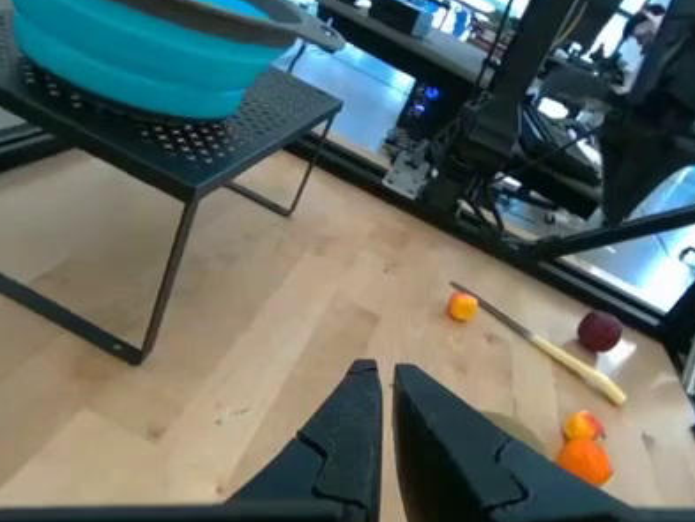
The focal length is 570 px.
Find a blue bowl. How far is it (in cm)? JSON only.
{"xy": [158, 30], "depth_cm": 28.6}
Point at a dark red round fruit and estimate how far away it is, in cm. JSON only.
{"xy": [602, 330], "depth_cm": 65.1}
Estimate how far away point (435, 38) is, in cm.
135.6
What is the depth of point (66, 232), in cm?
45.0
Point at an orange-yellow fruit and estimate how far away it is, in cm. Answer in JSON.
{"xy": [582, 457], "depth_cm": 44.1}
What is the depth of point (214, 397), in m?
0.373
